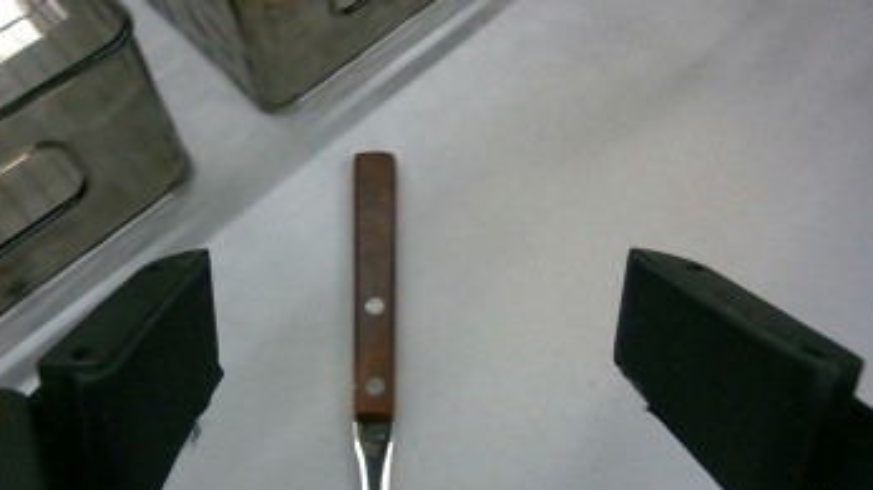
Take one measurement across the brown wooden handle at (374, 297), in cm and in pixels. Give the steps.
Physical size: about 9.6 cm
Edges: (374, 154), (374, 420)
Size in pixels = 420 - 154 = 266 px
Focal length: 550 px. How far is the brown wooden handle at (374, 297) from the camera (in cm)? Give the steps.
Depth = focal length * physical size / size in pixels = 550 * 9.6 / 266 = 19.8 cm
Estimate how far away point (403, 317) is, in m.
0.19
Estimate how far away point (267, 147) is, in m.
0.22
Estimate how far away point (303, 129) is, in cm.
22.3
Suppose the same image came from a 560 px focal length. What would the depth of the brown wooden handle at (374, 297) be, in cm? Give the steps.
Depth = focal length * physical size / size in pixels = 560 * 9.6 / 266 = 20.2 cm
